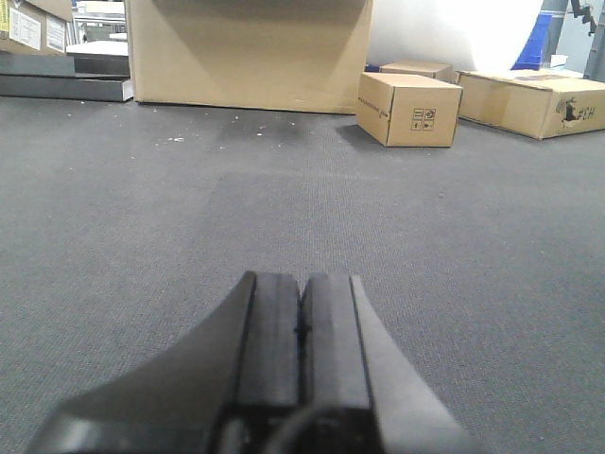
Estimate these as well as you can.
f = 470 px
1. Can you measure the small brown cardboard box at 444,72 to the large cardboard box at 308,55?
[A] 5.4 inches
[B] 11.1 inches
B
